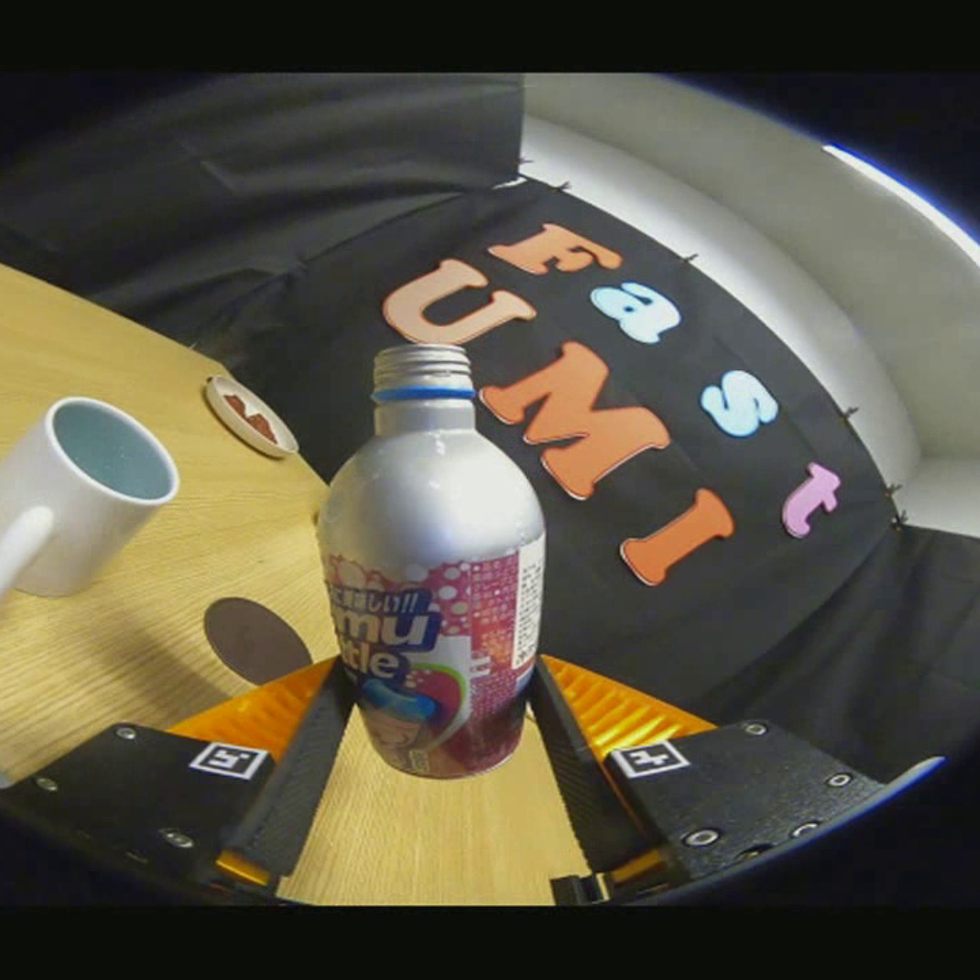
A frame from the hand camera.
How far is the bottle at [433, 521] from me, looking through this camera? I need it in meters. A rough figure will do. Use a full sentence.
Relative to the camera, the bottle at [433, 521] sits at a depth of 0.10 m.
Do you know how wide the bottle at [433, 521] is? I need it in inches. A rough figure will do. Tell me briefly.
Edge to edge, the bottle at [433, 521] spans 2 in.
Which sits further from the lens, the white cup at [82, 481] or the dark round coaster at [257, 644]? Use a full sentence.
Of the dark round coaster at [257, 644] and the white cup at [82, 481], the one farther from the camera is the dark round coaster.
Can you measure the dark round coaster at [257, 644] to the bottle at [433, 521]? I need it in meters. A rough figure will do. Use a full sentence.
The direct distance between the dark round coaster at [257, 644] and the bottle at [433, 521] works out to 0.28 m.
